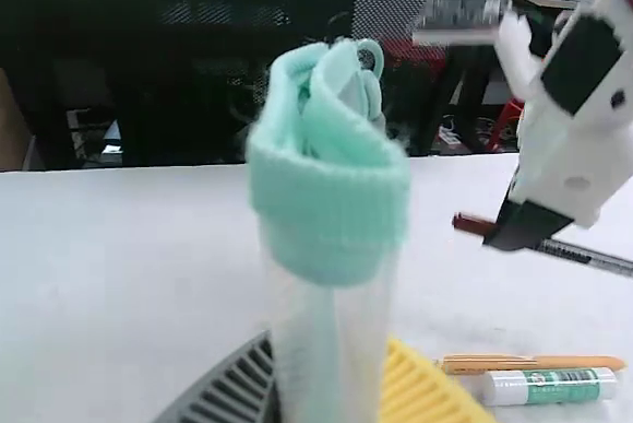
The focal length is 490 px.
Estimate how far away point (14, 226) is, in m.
0.388
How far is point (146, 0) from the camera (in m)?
0.517
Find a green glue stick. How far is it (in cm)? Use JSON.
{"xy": [537, 386], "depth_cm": 29.2}
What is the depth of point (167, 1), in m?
0.522
